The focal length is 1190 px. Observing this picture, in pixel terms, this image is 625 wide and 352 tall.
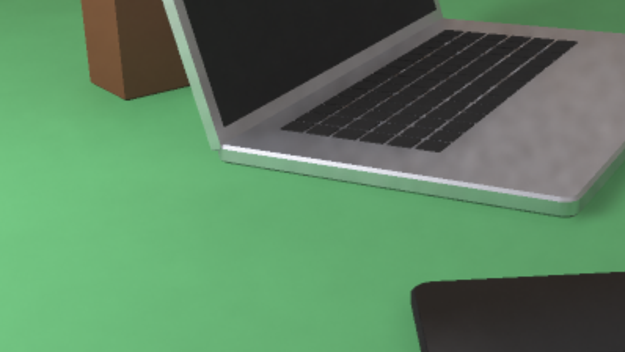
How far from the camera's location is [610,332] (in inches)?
20.08

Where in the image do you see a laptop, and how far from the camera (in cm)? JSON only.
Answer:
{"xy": [358, 16], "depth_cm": 90.0}

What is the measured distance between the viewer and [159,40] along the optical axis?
877 mm

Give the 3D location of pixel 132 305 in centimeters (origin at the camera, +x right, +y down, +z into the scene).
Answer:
(-8.6, 6.2, 57.2)

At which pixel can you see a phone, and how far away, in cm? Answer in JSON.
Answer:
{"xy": [542, 324], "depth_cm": 51.9}

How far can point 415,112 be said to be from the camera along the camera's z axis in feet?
2.563

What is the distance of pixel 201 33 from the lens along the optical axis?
74.0cm

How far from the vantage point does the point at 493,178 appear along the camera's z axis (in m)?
0.670

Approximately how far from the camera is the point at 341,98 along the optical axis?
32.16 inches

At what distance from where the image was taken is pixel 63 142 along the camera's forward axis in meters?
0.798

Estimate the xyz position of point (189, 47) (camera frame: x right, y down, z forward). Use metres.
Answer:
(-0.075, -0.078, 0.729)

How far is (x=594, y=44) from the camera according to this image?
3.003ft
